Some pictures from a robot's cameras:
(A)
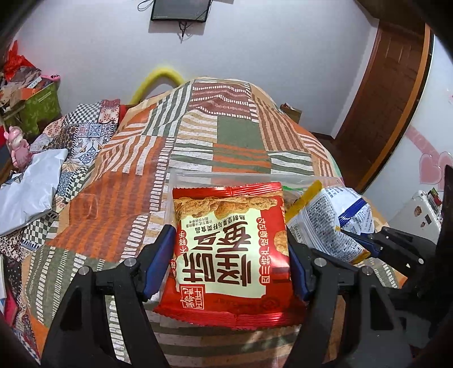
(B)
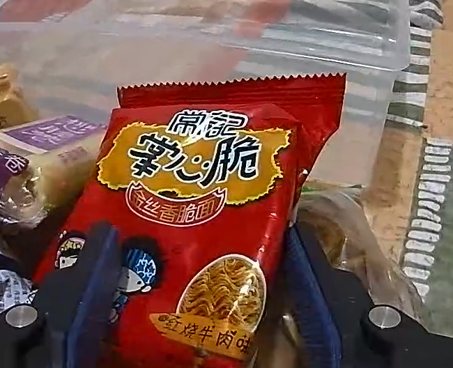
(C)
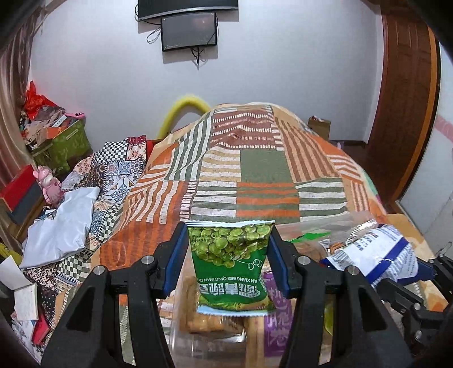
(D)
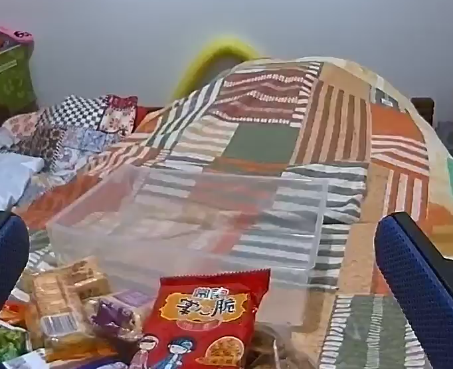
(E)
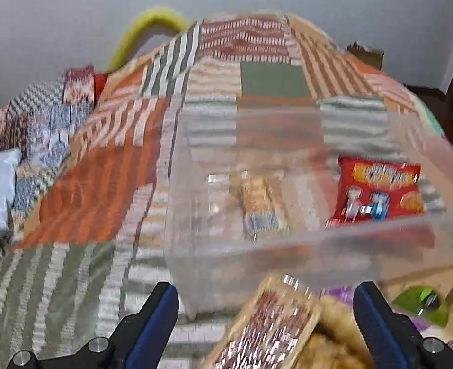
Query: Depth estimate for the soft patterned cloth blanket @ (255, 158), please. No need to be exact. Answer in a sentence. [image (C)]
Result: The camera is separated from the soft patterned cloth blanket @ (255, 158) by 0.40 metres.
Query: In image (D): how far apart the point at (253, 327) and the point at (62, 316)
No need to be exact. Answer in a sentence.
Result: The actual distance between the point at (253, 327) and the point at (62, 316) is close to 0.14 metres.
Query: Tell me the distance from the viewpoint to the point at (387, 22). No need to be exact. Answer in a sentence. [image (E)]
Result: Seen from the camera, the point at (387, 22) lies at a depth of 1.46 metres.
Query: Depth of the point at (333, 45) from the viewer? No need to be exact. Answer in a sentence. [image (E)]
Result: The distance from the camera to the point at (333, 45) comes out to 0.65 metres.
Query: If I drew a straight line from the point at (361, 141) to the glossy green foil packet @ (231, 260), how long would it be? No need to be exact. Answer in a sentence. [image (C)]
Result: The real-world distance between the point at (361, 141) and the glossy green foil packet @ (231, 260) is approximately 2.51 metres.
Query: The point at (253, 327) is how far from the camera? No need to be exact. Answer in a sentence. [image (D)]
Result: Measured from the camera, the point at (253, 327) is 0.28 metres away.
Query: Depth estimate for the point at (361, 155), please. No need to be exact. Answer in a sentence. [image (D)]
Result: The range from the camera to the point at (361, 155) is 0.62 metres.
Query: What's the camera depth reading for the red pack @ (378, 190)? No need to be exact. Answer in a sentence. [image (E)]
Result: The red pack @ (378, 190) lies at roughly 0.24 metres from the camera.
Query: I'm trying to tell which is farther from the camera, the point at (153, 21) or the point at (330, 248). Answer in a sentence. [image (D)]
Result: Seen from the camera, of the point at (153, 21) and the point at (330, 248) the further one is the point at (153, 21).
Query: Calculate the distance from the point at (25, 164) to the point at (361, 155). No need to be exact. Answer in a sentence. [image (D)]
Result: Taking depth into account, the point at (25, 164) and the point at (361, 155) are 0.85 metres apart.
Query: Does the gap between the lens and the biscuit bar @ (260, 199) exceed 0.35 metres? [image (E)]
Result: no
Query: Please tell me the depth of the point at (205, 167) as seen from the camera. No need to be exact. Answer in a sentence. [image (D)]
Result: The point at (205, 167) appears at a camera distance of 0.64 metres.
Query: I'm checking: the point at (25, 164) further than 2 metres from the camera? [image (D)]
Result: no
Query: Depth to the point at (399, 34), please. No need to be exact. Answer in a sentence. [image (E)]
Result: The point at (399, 34) lies at roughly 1.51 metres from the camera.
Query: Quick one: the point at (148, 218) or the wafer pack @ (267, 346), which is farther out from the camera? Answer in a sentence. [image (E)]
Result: Seen from the camera, of the wafer pack @ (267, 346) and the point at (148, 218) the further one is the point at (148, 218).
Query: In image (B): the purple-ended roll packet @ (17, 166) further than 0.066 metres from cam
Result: yes
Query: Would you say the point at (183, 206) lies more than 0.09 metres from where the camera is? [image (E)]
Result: yes
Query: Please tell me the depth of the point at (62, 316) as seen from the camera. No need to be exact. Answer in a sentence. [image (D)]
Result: The point at (62, 316) is at a depth of 0.28 metres.
